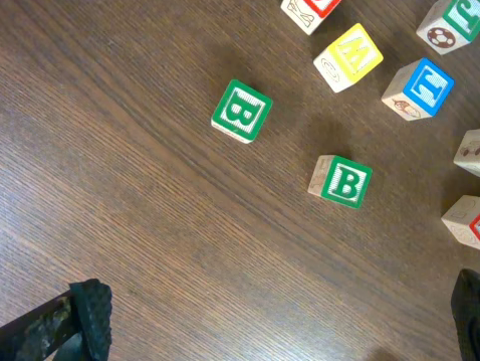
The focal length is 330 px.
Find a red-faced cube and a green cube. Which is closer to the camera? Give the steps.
Red-faced cube: pixel (479, 224), depth ≈ 24.2 cm
Green cube: pixel (245, 105), depth ≈ 20.7 cm
Compare the depths: 20.7 < 24.2
Closer to the camera: green cube
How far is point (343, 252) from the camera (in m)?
0.257
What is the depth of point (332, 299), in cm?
25.8
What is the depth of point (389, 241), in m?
0.263
